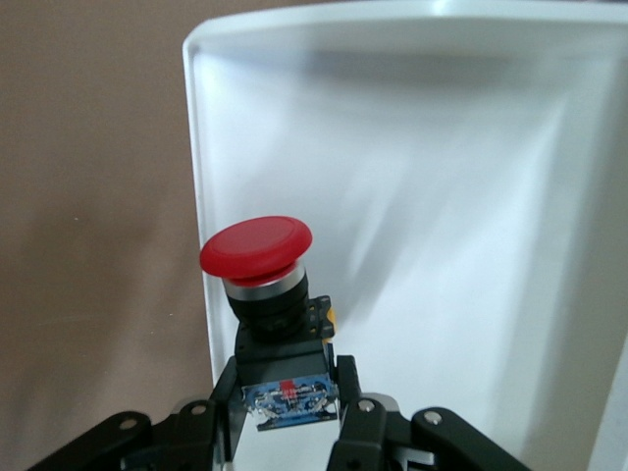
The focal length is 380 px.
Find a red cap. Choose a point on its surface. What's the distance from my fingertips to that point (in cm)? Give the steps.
Where the fingertips would meet: pixel (291, 375), depth ≈ 16.4 cm
Red cap: pixel (251, 252), depth ≈ 12.7 cm
Ahead = object depth - fingertip depth = 12.7 - 16.4 = -3.7 cm
Right of the fingertips ≈ -1.1 cm
Down from the fingertips ≈ -5.5 cm
Straight-line distance = √(ahead² + right² + down²) = √((-3.7)² + (-1.1)² + (-5.5)²) = 6.7 cm
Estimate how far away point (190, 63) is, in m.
0.14
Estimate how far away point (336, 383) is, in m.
0.14
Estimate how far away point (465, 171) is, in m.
0.22
